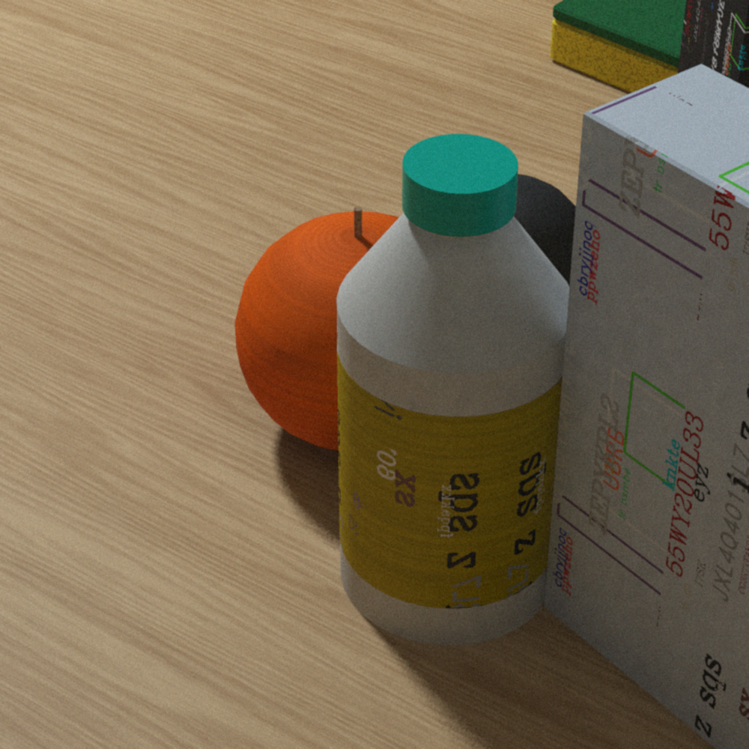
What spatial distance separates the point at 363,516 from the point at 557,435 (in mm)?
60

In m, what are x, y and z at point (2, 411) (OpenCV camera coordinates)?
(-0.126, 0.013, 0.629)

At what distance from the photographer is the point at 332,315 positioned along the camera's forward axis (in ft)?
1.852

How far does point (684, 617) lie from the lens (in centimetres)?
49.8

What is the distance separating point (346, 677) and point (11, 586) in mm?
108

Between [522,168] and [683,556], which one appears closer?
[683,556]

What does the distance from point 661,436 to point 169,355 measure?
0.231 meters

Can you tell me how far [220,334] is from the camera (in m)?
0.664

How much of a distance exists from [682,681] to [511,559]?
0.191 ft

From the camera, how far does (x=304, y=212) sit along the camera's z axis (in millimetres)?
728

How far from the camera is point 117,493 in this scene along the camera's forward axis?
59.5 cm

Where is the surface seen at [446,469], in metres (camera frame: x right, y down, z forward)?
(0.020, 0.026, 0.501)

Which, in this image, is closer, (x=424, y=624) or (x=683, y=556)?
(x=683, y=556)

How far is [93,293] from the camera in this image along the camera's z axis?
0.684 metres

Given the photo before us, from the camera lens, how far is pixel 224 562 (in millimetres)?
570

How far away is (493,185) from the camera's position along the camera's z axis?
0.472 m

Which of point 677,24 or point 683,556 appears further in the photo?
point 677,24
